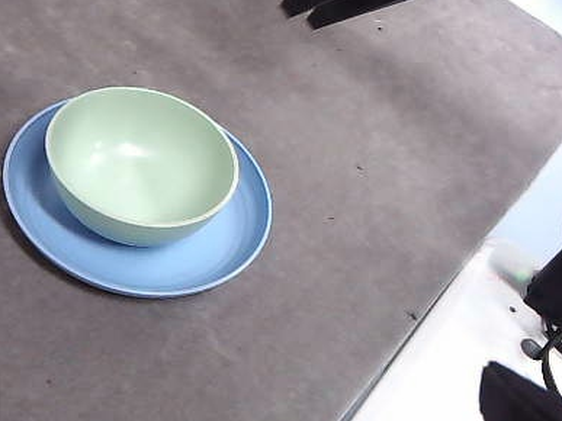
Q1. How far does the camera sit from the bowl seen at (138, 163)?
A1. 51.9 cm

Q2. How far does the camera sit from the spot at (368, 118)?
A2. 68.8 cm

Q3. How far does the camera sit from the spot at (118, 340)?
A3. 42.6 cm

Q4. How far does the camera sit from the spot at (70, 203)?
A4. 43.4 cm

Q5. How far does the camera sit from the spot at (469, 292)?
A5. 57.2 cm

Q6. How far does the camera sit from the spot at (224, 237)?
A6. 50.4 cm

